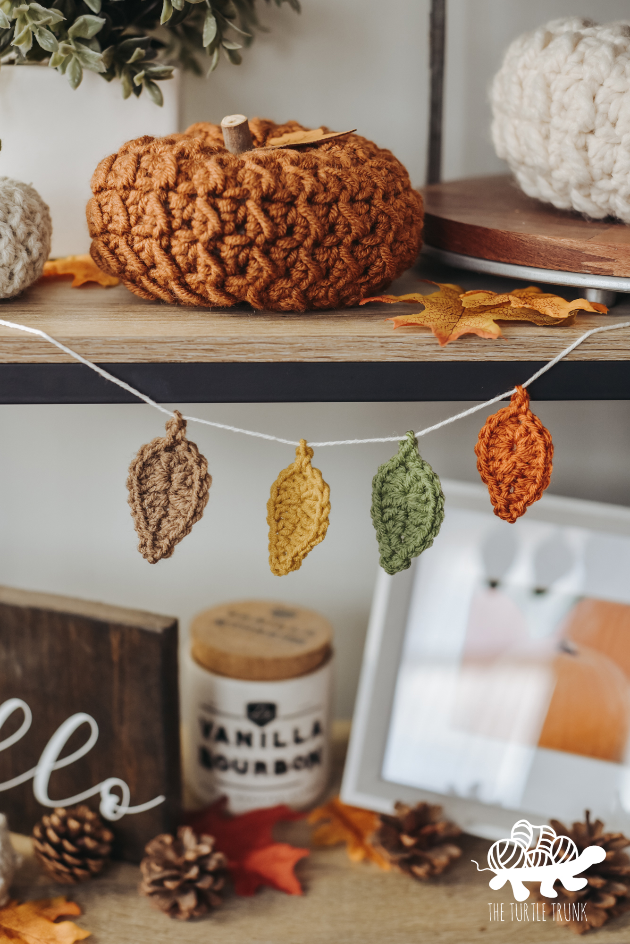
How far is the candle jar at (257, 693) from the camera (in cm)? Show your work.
Edge pixels: (257, 600), (257, 808)
Physical size ≈ 19.4 cm
Size in the image = 808 - 600 = 208 px
Focal length ≈ 750 px
Depth = focal length * physical size / size in the image = 750 * 19.4 / 208 = 70.0 cm
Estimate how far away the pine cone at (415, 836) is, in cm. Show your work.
Edge pixels: (381, 813), (436, 875)
Physical size ≈ 7.3 cm
Size in the image = sqrt((436 - 381)^2 + (875 - 813)^2) = 83 px
Depth = focal length * physical size / size in the image = 750 * 7.3 / 83 = 66.0 cm
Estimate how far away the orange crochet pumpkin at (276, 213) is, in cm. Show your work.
Edge pixels: (86, 204), (424, 223)
Physical size ≈ 19.5 cm
Size in the image = sqrt((424 - 86)^2 + (223 - 204)^2) = 339 px
Depth = focal length * physical size / size in the image = 750 * 19.5 / 339 = 43.1 cm
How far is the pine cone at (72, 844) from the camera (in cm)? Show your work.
Edge pixels: (32, 841), (112, 841)
Physical size ≈ 6.8 cm
Size in the image = 112 - 32 = 80 px
Depth = focal length * physical size / size in the image = 750 * 6.8 / 80 = 63.8 cm
